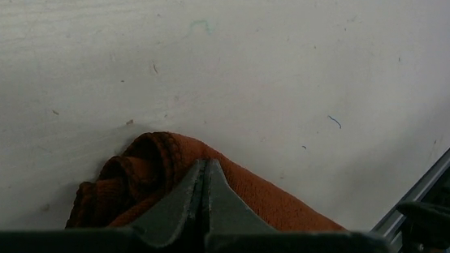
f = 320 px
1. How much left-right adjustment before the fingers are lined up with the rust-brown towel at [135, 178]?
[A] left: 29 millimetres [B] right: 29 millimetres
A
